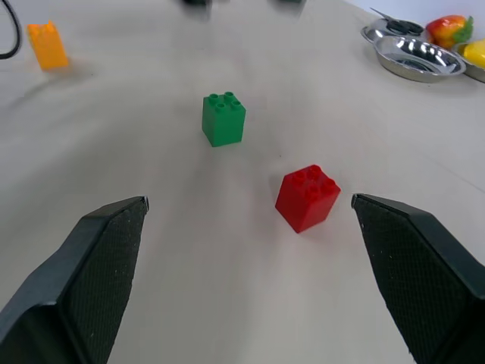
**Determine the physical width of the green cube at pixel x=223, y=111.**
Maybe 4.2 centimeters.

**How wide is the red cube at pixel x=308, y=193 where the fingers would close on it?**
4.7 centimeters wide.

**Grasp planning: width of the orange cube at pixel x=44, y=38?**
I'd put it at 3.0 centimeters.

